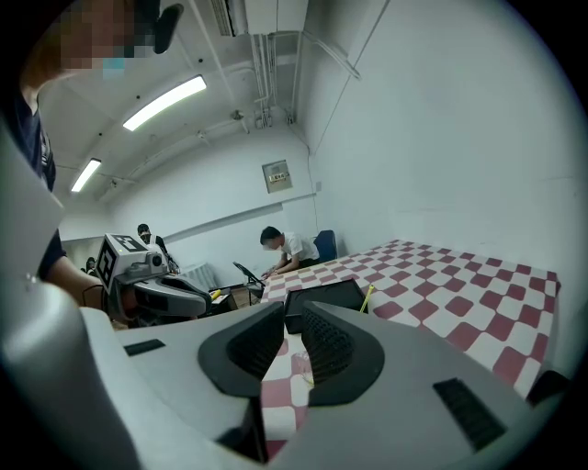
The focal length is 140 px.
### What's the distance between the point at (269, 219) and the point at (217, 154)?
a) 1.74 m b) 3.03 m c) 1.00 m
a

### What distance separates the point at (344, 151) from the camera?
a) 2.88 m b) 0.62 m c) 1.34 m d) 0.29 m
c

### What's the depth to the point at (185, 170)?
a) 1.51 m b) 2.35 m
b

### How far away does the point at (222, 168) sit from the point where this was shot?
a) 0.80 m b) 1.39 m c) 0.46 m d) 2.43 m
d

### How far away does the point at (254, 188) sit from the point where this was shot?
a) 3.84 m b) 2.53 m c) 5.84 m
b

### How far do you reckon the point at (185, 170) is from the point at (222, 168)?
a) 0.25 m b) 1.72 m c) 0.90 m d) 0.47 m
c

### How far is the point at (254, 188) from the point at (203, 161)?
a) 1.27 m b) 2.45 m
a

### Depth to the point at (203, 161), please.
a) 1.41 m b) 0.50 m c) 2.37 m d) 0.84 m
c

